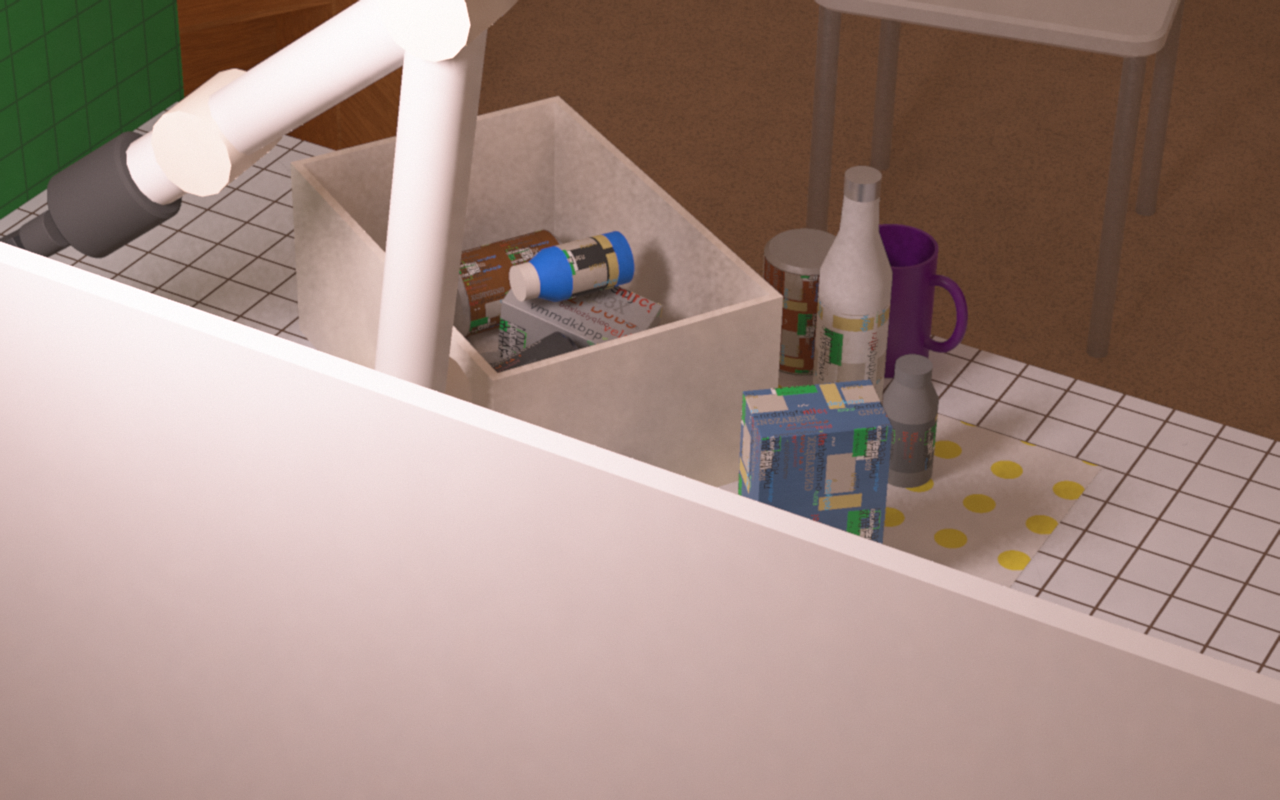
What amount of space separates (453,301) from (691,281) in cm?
36.8

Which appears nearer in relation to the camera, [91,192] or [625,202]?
[91,192]

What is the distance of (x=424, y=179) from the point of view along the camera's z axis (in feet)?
6.650

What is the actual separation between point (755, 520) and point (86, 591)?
598 mm

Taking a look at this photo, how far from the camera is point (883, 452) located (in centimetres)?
218.9

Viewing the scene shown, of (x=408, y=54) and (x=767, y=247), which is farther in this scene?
(x=767, y=247)

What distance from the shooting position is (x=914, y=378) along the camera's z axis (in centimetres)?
234.0

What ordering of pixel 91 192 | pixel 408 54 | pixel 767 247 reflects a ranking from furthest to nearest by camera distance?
pixel 767 247 > pixel 91 192 > pixel 408 54

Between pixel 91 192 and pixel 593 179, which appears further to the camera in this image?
pixel 593 179

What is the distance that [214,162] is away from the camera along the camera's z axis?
2.162m

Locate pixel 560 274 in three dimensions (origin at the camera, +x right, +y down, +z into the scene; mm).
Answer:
(-65, -103, 2380)

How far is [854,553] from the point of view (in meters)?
1.721

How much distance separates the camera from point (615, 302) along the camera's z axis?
242.6cm

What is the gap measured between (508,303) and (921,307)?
362mm

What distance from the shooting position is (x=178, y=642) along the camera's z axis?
2082mm

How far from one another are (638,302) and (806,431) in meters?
0.307

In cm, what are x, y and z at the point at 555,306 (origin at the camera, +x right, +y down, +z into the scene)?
(-7.1, -7.8, 241.7)

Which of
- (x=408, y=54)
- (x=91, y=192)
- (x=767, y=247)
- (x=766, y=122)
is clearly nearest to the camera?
(x=408, y=54)

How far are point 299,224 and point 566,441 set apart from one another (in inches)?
29.62

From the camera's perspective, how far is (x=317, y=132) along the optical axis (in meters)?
3.993

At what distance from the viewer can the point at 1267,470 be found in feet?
7.955

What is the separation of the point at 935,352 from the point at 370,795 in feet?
2.470

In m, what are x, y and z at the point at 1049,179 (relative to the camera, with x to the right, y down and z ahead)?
(0.580, -0.312, 4.101)
